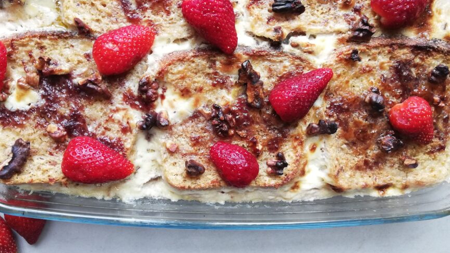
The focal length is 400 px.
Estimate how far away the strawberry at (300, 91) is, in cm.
25.7
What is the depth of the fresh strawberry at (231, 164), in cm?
25.2
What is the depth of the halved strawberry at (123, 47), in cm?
26.2
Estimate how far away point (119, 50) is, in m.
0.25
